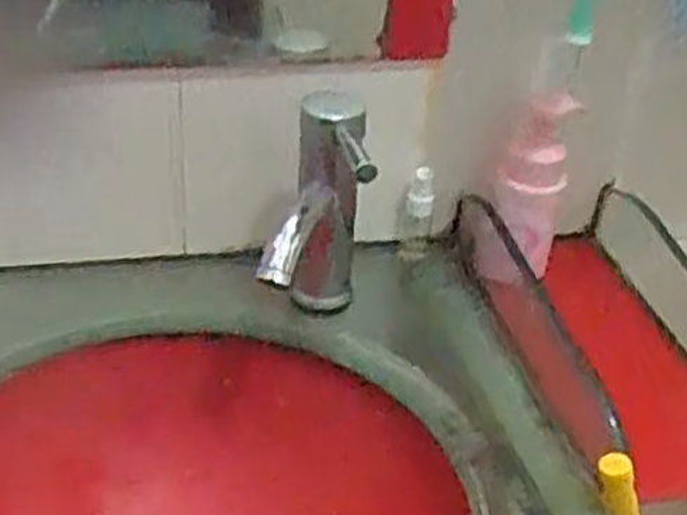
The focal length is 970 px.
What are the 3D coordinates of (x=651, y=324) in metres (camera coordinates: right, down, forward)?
(0.290, 0.064, 0.920)

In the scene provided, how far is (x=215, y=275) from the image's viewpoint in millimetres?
815

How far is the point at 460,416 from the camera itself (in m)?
0.71

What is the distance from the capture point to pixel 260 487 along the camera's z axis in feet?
2.49

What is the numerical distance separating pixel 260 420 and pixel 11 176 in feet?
1.26

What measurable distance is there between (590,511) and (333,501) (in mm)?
206

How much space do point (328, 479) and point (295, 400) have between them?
0.218ft

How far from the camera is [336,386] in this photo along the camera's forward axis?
2.540 ft

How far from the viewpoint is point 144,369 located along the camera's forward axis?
0.78 metres

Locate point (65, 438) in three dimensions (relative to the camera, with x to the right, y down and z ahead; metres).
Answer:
(-0.215, 0.140, 0.743)

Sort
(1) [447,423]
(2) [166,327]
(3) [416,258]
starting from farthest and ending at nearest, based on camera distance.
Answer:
(3) [416,258]
(2) [166,327]
(1) [447,423]

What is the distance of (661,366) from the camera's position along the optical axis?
93.6 cm

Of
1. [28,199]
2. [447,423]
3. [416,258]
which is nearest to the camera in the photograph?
[447,423]

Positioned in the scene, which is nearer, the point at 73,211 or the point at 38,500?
the point at 38,500

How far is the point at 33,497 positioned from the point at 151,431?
102 mm

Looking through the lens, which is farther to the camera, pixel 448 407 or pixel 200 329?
pixel 200 329

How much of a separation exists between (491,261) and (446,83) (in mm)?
158

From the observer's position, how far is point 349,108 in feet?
2.40

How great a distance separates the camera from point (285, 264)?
0.69 metres

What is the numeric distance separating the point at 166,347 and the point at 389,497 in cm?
21.8

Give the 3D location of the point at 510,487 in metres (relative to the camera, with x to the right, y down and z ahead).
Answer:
(0.113, 0.156, 0.659)

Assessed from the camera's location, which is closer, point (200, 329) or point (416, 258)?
point (200, 329)

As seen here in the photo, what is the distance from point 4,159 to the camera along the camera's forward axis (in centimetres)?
92.5
